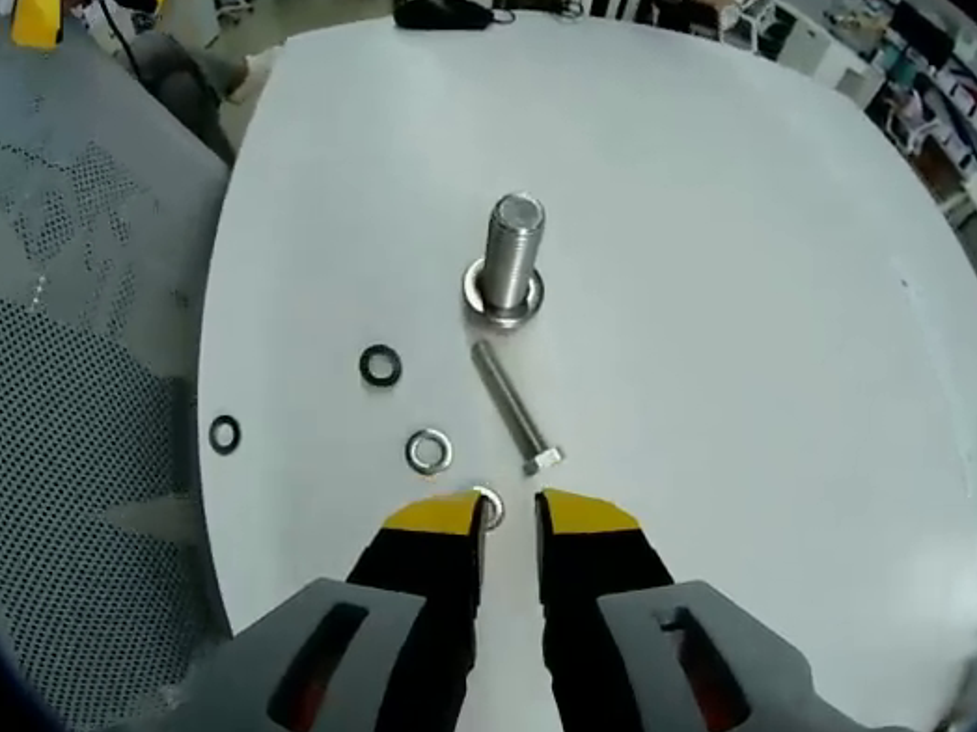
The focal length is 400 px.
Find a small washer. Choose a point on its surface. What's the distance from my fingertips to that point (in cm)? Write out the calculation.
Where the fingertips would meet: pixel (527, 481), depth ≈ 12.8 cm
Small washer: pixel (426, 468), depth ≈ 15.1 cm
Forward = object depth - fingertip depth = 15.1 - 12.8 = 2.3 cm
Right of the fingertips ≈ -3.9 cm
Down from the fingertips ≈ 0.5 cm
Total distance = sqrt(forward^2 + right^2 + down^2) = sqrt(2.3^2 + (-3.9)^2 + 0.5^2) = 4.6 cm
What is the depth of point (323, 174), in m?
0.226
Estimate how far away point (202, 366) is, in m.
0.160
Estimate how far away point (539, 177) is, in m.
0.236
